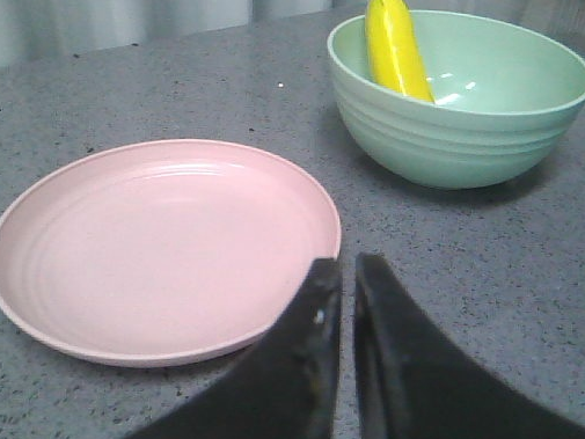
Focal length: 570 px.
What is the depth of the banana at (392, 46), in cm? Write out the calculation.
Real size ≈ 3.9 cm
Edge pixels: (368, 53), (415, 40)
Apparent size = √((415 − 368)² + (53 − 40)²) = 49 px
Depth = focal length × real size ÷ apparent size = 570 × 3.9 ÷ 49 = 45.4 cm
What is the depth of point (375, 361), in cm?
7.8
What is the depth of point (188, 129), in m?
0.490
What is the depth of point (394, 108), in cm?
35.8
